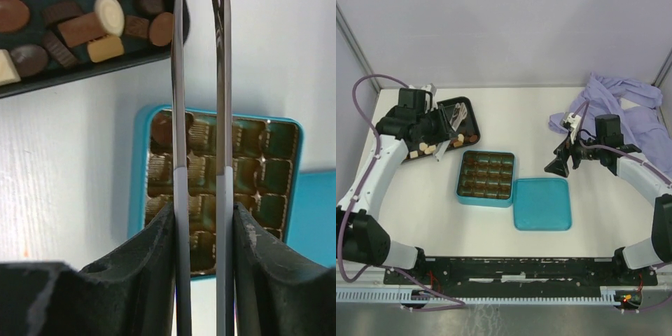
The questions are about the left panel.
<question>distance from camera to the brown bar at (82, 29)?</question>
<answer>Roughly 286 mm.</answer>
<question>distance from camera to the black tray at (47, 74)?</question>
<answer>Roughly 286 mm.</answer>
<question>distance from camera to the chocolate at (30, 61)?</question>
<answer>Roughly 279 mm.</answer>
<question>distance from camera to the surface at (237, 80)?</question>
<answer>Roughly 356 mm.</answer>
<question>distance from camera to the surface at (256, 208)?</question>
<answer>Roughly 353 mm.</answer>
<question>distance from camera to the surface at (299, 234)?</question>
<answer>Roughly 427 mm.</answer>
